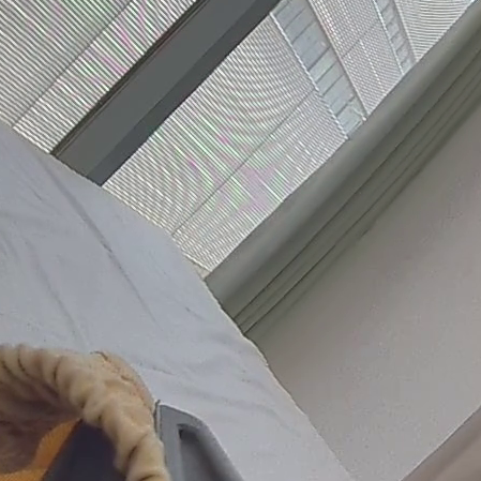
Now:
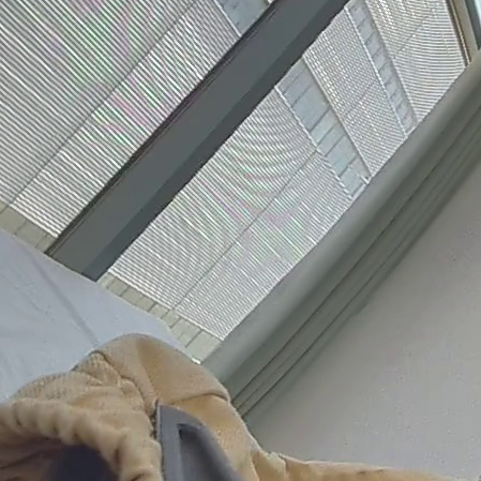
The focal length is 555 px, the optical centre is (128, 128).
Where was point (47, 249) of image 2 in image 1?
[49, 152]
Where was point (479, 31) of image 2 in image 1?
out of view
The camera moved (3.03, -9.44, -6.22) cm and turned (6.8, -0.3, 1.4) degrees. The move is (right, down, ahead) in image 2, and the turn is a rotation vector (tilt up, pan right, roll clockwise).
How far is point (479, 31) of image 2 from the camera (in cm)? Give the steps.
Same point in image 1: out of view, so can't triangulate
Depth by eye ≈ 206.1 cm
